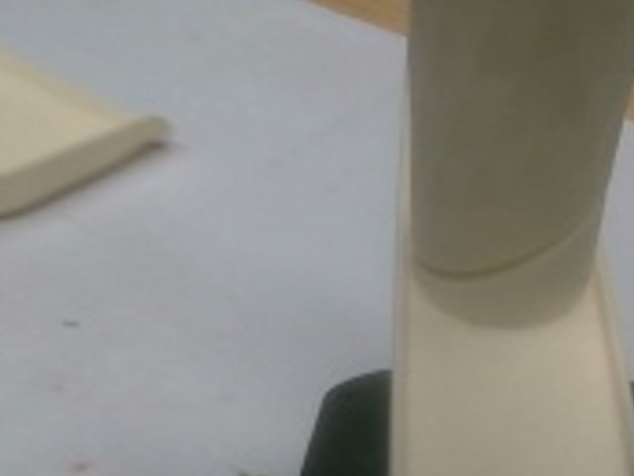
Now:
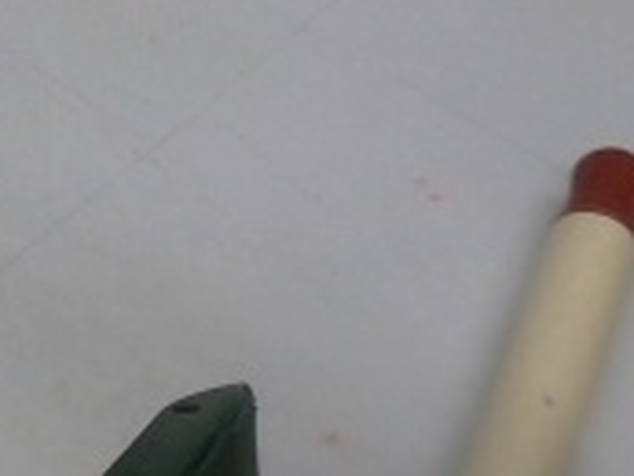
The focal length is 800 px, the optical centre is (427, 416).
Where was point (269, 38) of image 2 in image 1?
out of view
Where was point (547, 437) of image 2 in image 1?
out of view
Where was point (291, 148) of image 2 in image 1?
out of view
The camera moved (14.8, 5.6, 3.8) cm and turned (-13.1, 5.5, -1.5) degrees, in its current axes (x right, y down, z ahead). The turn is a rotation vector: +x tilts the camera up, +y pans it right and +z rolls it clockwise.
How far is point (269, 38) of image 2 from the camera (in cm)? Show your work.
Same point in image 1: out of view, so can't triangulate
Estimated depth ~ 23.7 cm
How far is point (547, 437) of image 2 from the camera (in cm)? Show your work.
Same point in image 1: out of view, so can't triangulate
Estimated depth ~ 18.2 cm
